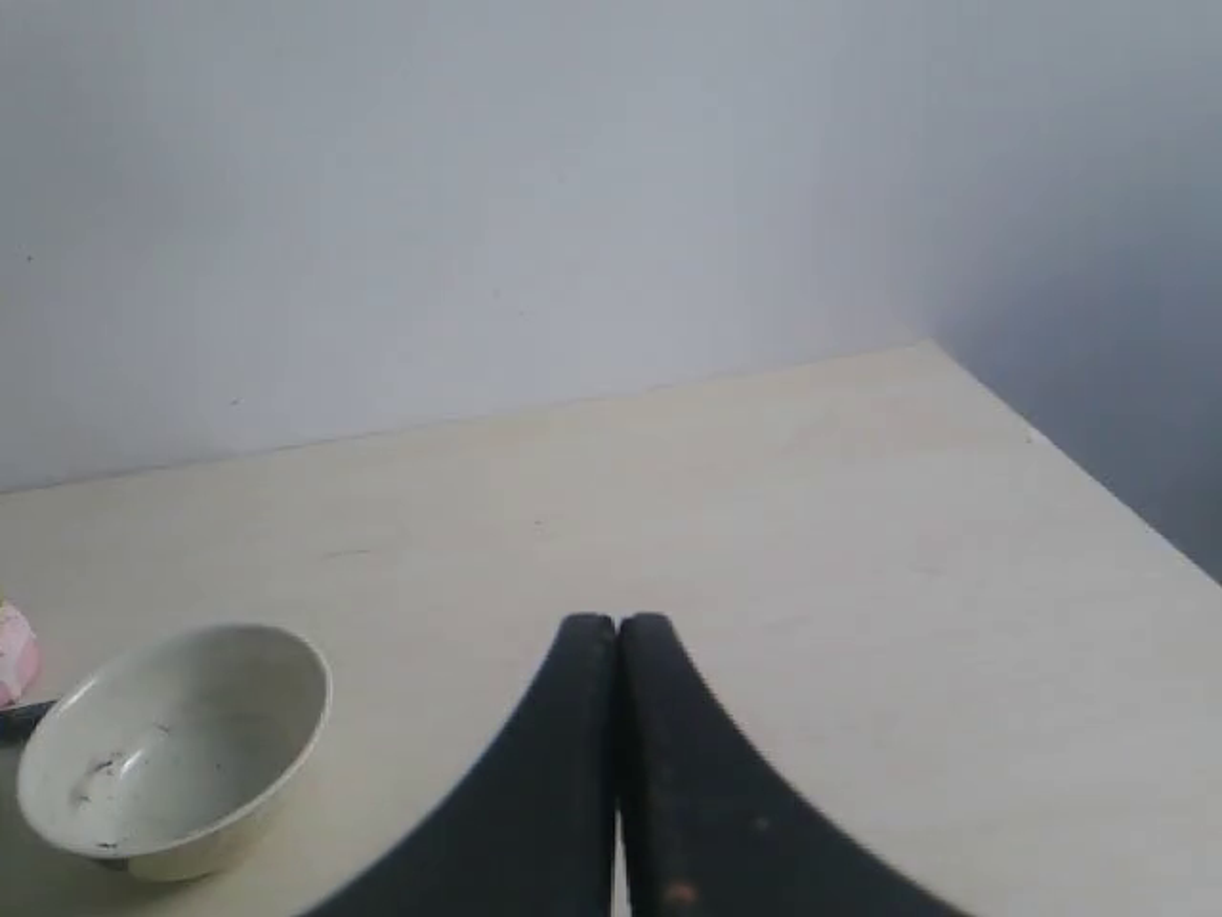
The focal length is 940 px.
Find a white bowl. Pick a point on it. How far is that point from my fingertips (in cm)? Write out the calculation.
Where the fingertips would meet: at (619, 685), depth ≈ 12.0 cm
White bowl: at (174, 747), depth ≈ 44.7 cm
Ahead = object depth - fingertip depth = 44.7 - 12.0 = 32.7 cm
Right of the fingertips ≈ -20.5 cm
Down from the fingertips ≈ 12.0 cm
Distance = √(ahead² + right² + down²) = √(32.7² + (-20.5)² + 12.0²) = 40.4 cm
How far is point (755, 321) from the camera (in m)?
0.70
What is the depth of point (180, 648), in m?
0.45
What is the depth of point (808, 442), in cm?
65.0
